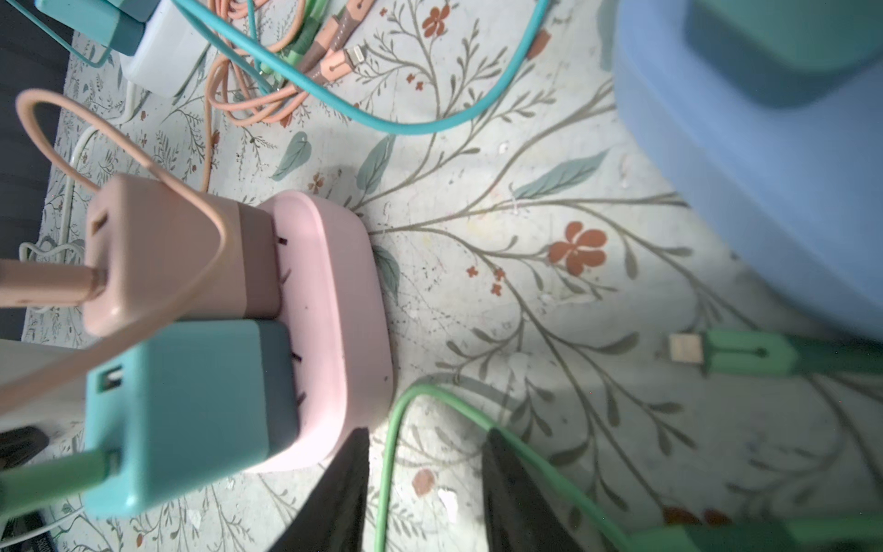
Which vertical edge of the frame is the closest one to the beige plug at (x=168, y=254), right or left? Left.
Slicing the image top to bottom at a point between the beige plug at (x=168, y=254) and the blue socket block at (x=765, y=167), would the blue socket block at (x=765, y=167) be in the right or left half? Right.
If the image were flipped horizontally, which would be further left, the blue socket block at (x=765, y=167) or the pink socket? The blue socket block.
If a level laser beam moves upward across the image from its bottom, which of the blue socket block at (x=765, y=167) or the teal plug at (x=190, y=411) does it cross first? The teal plug.
Trimming the image upward from its lower edge, which of the teal plug at (x=190, y=411) or the pink socket is the last to be trimmed off? The pink socket.
Which side edge of the image, left or right, would the teal plug at (x=190, y=411) reach if pushed sideways along the longest route out? Right.
